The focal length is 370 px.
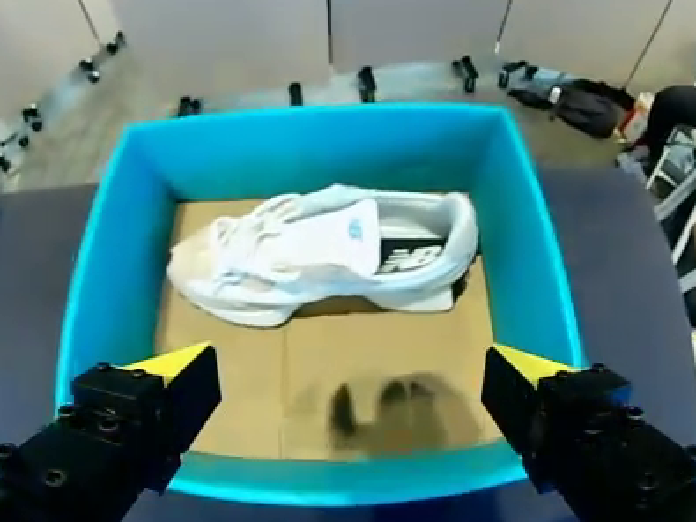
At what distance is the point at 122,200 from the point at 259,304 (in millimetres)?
164

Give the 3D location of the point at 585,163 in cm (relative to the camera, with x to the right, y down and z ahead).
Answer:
(109.2, -41.6, 140.5)

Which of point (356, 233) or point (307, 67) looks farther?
point (307, 67)

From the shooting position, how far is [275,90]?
147.0 cm

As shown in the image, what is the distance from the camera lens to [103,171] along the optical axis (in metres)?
1.433

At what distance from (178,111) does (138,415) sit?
165.6 centimetres

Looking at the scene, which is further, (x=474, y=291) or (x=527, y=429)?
(x=474, y=291)

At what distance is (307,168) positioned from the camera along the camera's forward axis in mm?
375

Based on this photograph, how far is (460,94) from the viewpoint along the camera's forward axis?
1563mm

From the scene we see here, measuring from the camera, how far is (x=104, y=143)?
150.8 cm

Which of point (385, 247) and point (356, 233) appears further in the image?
point (385, 247)

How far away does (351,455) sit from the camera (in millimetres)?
315

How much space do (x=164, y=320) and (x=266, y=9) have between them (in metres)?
1.188

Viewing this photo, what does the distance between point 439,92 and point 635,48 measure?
3.670ft

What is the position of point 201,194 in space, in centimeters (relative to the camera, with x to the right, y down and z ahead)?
(-17.3, -7.5, 40.9)

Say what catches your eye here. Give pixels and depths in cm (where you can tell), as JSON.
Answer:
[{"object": "white mesh sneaker", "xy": [328, 249]}, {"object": "turquoise cardboard shoebox", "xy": [108, 293], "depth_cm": 27.7}]

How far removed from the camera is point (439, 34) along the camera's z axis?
1336mm

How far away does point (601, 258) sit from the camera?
1.295ft
